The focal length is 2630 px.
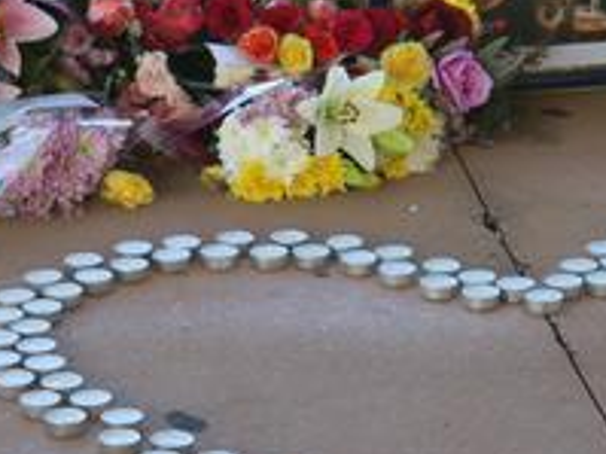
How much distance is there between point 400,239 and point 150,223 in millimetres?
384

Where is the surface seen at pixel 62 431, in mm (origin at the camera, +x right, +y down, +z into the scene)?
(-298, 254, 3321)

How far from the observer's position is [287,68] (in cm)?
416

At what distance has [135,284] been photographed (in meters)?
3.81

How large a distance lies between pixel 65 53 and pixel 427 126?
609 millimetres

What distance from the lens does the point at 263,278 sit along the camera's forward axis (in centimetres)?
382

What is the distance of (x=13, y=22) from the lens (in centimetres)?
427

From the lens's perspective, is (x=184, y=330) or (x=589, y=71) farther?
(x=589, y=71)

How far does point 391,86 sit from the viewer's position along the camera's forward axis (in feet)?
13.6

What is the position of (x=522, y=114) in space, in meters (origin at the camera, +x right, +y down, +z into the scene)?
(0.37, -0.19, 4.48)

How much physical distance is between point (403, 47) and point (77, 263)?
67 cm

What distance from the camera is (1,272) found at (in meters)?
3.84

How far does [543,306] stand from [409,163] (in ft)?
1.93

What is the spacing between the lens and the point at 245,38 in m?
4.19

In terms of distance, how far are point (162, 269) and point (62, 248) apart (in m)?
0.18

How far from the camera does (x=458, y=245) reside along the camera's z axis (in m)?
3.92

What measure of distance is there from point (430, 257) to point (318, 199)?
0.30m

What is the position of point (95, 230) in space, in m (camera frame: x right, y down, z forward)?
(-0.31, 0.00, 4.00)

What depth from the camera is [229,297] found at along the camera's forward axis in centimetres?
375
